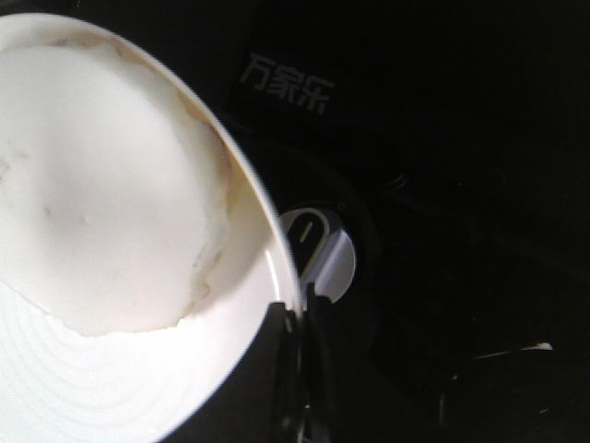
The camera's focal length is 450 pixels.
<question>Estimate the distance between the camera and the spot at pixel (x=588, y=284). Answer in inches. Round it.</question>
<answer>~7 inches.</answer>
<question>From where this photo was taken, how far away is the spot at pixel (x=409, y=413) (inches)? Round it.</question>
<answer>~3 inches.</answer>
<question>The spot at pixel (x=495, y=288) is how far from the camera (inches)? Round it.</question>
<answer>~7 inches.</answer>
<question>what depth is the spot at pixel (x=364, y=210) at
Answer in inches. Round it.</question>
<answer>~8 inches.</answer>
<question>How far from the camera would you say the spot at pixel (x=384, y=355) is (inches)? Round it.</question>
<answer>~8 inches.</answer>
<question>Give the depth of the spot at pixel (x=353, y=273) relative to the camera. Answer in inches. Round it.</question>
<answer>~7 inches.</answer>
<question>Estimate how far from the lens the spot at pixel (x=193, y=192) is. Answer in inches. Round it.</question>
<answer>~4 inches.</answer>
